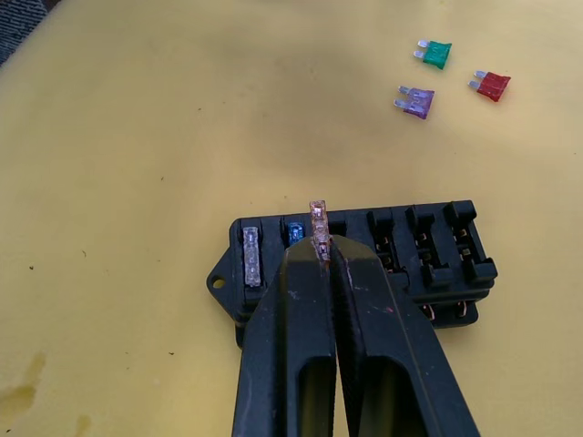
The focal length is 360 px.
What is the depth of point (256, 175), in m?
0.166
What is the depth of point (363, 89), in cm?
19.5
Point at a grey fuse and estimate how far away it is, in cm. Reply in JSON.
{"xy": [251, 257], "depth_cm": 12.5}
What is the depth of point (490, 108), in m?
0.197
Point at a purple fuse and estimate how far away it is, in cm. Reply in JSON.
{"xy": [414, 101], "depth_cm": 18.9}
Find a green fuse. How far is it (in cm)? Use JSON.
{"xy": [437, 54], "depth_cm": 20.3}
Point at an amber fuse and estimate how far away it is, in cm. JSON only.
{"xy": [318, 221], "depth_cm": 10.5}
